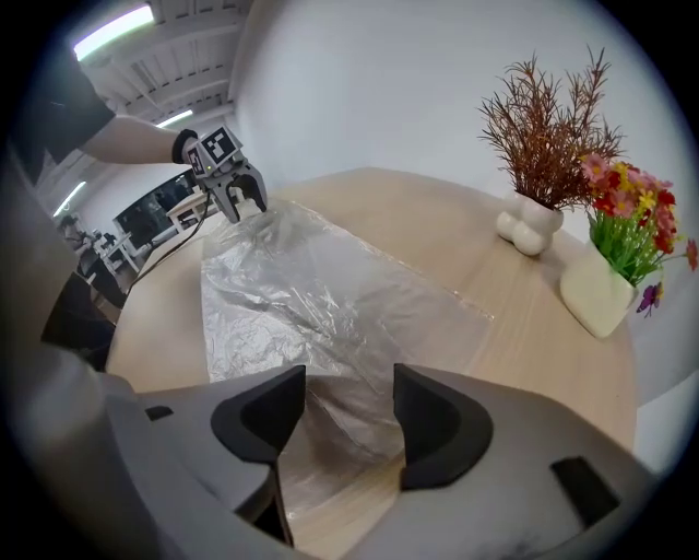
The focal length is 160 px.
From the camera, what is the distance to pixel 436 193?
389 mm

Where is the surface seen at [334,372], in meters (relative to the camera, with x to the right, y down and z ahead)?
(-0.013, 0.067, 0.113)

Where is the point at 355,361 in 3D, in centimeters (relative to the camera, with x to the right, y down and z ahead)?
(0.3, 6.1, 11.8)

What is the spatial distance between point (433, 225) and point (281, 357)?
0.929ft

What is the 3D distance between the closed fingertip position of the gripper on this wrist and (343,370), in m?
0.01

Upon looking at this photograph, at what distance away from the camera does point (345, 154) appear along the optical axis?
88.3 centimetres

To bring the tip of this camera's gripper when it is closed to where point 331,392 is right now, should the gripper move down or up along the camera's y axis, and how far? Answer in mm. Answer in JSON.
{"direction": "down", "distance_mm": 25}

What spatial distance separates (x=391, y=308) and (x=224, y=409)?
0.449ft

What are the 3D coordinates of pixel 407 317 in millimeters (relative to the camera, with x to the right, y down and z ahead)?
(50, 32, 140)

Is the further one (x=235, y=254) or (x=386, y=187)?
(x=386, y=187)

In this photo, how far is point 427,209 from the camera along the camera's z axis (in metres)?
0.30

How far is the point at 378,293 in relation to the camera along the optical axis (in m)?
0.16

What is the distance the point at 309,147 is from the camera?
3.679 ft

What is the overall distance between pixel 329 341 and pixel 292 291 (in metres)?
0.07

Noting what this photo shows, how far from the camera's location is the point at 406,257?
0.20 metres

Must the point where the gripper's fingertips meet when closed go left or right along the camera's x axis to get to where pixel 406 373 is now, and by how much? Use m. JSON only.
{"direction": "right", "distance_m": 0.035}

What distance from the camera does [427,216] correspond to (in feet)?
0.93

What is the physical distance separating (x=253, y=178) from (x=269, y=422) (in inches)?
16.59

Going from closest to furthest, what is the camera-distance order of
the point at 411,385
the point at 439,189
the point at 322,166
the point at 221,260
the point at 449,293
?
the point at 411,385 < the point at 449,293 < the point at 221,260 < the point at 439,189 < the point at 322,166

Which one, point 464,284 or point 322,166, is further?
point 322,166

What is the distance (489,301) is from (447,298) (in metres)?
0.05

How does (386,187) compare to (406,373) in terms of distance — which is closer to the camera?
(406,373)

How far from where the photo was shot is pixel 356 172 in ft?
2.16

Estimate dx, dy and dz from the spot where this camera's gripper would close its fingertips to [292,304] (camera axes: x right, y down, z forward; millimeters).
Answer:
(-55, -30, 56)

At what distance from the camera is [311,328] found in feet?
0.46

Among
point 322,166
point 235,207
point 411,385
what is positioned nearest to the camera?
point 411,385

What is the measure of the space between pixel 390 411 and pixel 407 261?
0.16m
